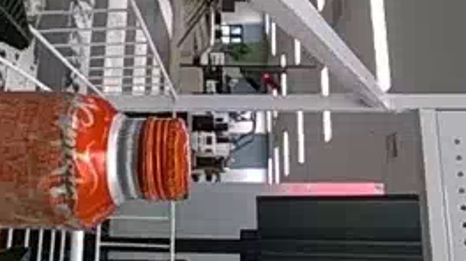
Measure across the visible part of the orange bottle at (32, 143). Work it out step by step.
Actual size ≈ 5.5 cm
Edge pixels: (30, 225), (34, 94)
Size in pixels = √((34 - 30)² + (225 - 94)²) = 131 px
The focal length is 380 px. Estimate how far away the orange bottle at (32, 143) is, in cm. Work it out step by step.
Depth = focal length · actual size / size in pixels = 380 · 5.5 / 131 = 16.0 cm
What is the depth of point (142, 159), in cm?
15.9
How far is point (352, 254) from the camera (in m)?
1.245
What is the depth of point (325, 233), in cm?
127.2
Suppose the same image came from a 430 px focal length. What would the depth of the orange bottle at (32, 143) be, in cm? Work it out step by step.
Depth = focal length · actual size / size in pixels = 430 · 5.5 / 131 = 18.1 cm
